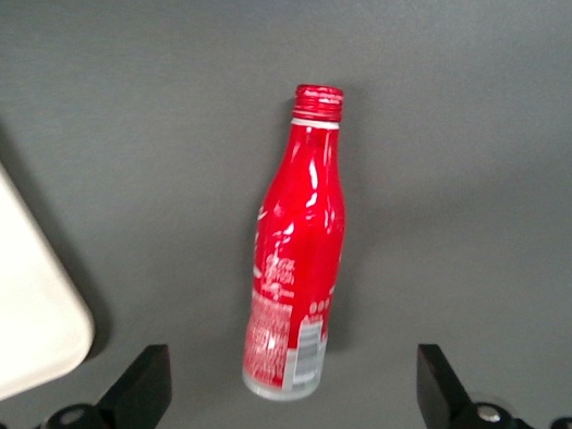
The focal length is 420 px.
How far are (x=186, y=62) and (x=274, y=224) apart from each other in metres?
0.114

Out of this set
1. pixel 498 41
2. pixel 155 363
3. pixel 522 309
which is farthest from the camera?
pixel 522 309

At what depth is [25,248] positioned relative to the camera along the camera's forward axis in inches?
10.92

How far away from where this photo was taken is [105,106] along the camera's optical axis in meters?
0.260

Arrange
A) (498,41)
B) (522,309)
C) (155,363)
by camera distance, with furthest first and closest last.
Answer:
(522,309)
(498,41)
(155,363)

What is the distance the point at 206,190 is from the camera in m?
0.272

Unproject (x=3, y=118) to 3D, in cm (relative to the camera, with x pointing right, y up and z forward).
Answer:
(-16.9, 5.8, 26.1)

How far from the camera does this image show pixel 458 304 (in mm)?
292

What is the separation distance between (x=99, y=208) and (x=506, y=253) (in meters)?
0.274

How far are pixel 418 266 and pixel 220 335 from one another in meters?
0.145

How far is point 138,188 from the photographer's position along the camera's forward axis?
0.272 meters

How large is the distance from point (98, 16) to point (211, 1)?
0.216ft

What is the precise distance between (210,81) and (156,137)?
0.049m

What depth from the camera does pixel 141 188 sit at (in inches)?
10.69

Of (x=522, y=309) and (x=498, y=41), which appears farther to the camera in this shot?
(x=522, y=309)

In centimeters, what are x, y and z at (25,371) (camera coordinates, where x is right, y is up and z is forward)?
(-17.6, -10.7, 29.7)

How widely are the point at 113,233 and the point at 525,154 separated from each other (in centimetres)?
27.6

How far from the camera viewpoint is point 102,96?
258 mm

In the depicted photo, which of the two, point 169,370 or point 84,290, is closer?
point 169,370

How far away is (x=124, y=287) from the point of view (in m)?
0.287

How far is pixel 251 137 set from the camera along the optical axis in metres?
0.264

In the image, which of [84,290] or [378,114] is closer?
[378,114]

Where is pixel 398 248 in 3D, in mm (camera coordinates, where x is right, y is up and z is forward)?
(77, -23, 282)
